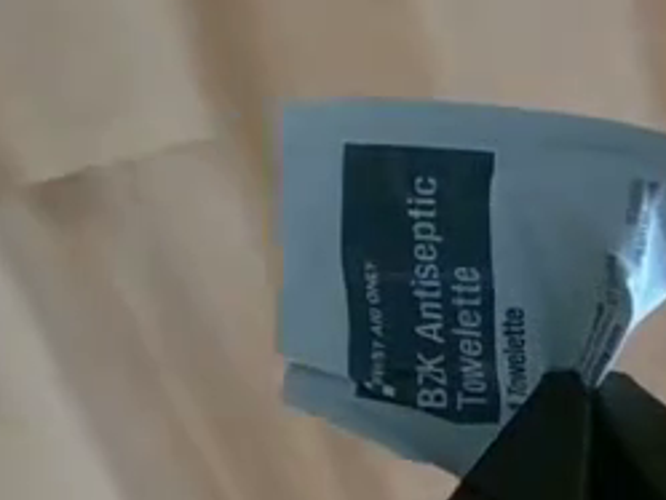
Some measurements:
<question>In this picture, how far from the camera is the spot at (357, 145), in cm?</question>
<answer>11.0 centimeters</answer>
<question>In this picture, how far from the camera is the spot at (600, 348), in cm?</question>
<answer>9.9 centimeters</answer>
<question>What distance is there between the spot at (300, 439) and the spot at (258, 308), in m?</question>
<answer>0.035 meters</answer>
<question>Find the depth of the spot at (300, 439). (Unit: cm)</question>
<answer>20.2 centimeters</answer>
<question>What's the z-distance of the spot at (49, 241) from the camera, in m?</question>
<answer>0.178 meters</answer>
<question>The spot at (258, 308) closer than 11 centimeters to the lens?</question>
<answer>no</answer>
